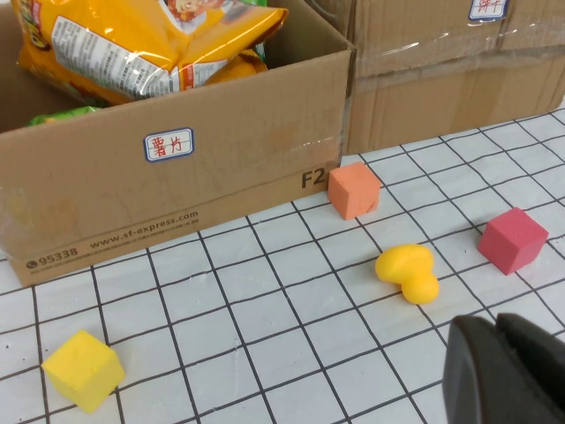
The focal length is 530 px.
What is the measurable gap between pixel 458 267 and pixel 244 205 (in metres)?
0.20

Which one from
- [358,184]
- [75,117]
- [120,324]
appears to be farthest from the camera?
[358,184]

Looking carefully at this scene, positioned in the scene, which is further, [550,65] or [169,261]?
[550,65]

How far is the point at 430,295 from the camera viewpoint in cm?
42.9

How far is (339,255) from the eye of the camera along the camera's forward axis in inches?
18.92

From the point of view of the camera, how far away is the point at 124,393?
0.38 metres

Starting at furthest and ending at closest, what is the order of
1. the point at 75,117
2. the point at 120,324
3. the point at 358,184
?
1. the point at 358,184
2. the point at 120,324
3. the point at 75,117

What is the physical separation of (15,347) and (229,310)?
0.525ft

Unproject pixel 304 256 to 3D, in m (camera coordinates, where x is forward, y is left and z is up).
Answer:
(0.480, -0.022, -0.035)

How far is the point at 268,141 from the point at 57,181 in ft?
0.56

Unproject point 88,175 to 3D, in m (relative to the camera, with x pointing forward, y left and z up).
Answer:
(0.386, 0.137, 0.030)

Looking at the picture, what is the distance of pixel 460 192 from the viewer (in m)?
0.54

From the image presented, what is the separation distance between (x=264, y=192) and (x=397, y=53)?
177 millimetres

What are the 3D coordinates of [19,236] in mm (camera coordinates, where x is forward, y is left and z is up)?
(394, 190, -14)

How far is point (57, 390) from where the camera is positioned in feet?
1.21

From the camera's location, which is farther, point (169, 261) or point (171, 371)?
point (169, 261)

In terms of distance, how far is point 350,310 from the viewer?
1.434 feet

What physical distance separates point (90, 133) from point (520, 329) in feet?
1.06

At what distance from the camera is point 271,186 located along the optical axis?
1.638 ft

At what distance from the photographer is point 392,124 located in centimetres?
56.4

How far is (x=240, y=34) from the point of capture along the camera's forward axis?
366mm

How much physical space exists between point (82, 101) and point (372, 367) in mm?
307

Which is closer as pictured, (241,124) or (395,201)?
(241,124)
